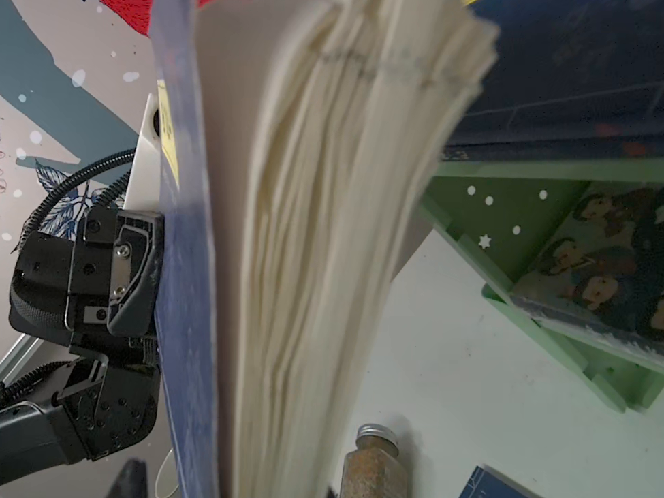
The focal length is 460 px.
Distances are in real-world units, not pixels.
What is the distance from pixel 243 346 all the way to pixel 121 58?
679 millimetres

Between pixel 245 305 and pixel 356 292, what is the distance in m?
0.017

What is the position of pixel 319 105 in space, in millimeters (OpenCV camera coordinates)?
(-2, -20, 69)

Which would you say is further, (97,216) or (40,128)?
(40,128)

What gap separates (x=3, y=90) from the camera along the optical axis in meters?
0.555

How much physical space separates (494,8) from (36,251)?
31.1cm

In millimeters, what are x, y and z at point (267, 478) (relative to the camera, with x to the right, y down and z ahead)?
(-10, 32, 71)

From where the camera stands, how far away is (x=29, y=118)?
0.574 meters

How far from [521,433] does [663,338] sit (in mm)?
228

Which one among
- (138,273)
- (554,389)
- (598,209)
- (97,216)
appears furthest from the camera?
(554,389)

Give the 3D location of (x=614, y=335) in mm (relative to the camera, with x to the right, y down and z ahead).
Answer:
(141, 41, 289)

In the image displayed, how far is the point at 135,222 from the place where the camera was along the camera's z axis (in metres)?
0.225

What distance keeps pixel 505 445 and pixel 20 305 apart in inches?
16.64

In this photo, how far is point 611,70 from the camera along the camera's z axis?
0.159 meters

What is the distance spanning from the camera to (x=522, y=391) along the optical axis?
49.3 cm

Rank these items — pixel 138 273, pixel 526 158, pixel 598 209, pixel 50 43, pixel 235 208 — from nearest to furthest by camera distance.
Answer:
1. pixel 235 208
2. pixel 526 158
3. pixel 138 273
4. pixel 598 209
5. pixel 50 43

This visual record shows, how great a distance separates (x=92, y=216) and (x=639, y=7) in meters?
0.253

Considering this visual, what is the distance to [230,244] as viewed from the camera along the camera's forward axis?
0.069m

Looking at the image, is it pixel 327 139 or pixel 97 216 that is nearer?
pixel 327 139

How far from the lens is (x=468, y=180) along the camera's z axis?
33.9 cm

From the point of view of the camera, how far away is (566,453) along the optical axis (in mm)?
433

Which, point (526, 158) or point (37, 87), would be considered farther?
point (37, 87)

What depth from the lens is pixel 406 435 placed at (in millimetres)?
546
